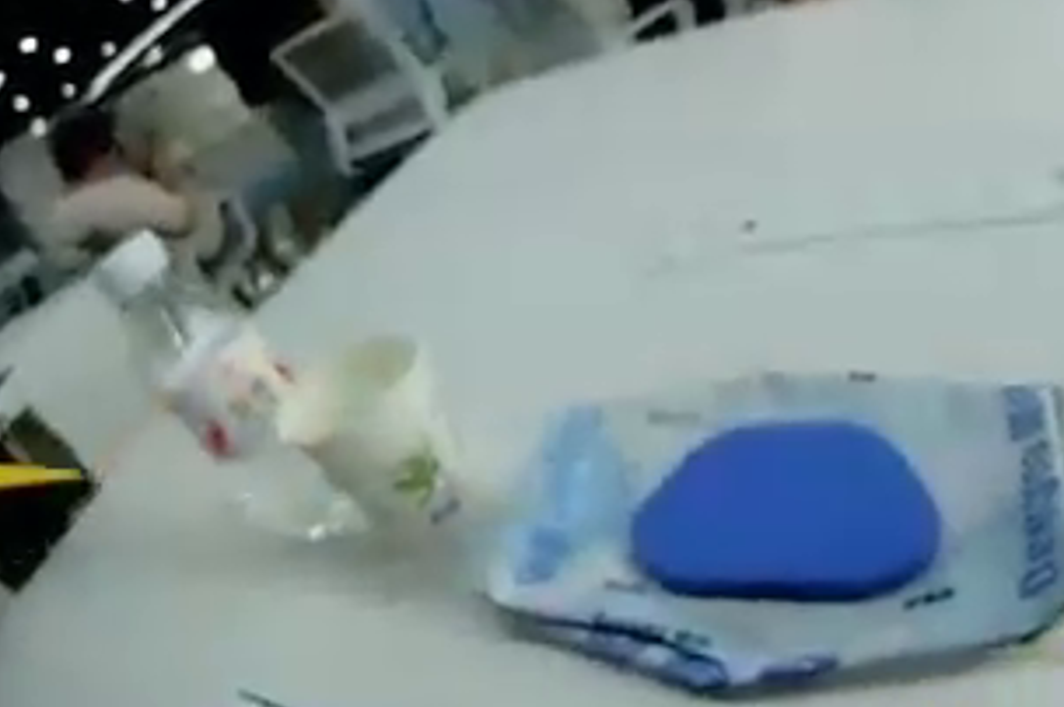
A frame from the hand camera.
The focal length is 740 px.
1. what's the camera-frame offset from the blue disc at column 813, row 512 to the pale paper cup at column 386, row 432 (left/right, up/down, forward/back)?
14.6 cm to the left / 2.7 cm up / 6.7 cm forward
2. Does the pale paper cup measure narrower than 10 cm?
yes
